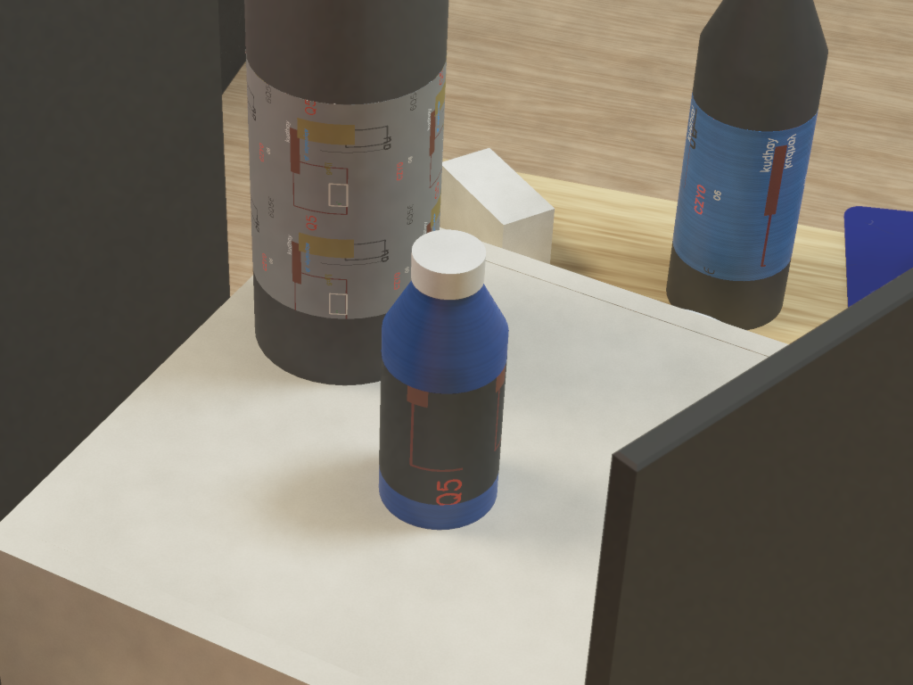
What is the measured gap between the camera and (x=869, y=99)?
9.928 ft

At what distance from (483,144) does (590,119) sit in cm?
17.9

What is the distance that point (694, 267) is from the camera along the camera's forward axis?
1.237 metres

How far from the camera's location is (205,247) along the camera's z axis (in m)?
1.460

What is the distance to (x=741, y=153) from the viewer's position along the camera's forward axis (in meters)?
1.172

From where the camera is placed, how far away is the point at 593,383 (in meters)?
0.940

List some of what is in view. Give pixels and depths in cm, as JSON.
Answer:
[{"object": "bottle", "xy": [442, 388], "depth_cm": 80.8}]

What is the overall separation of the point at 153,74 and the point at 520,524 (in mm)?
542

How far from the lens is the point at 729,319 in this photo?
124.9cm

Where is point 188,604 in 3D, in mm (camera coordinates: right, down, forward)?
(-111, 108, 818)

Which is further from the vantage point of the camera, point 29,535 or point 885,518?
point 29,535

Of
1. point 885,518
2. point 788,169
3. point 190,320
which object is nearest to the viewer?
point 885,518

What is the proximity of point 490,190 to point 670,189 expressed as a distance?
5.155ft

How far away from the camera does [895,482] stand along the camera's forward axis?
56.2cm

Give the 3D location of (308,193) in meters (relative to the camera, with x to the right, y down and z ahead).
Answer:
(-0.065, -0.065, 0.865)

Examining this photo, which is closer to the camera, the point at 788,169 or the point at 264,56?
the point at 264,56

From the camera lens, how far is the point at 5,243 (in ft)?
3.652

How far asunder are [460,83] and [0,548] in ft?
7.344
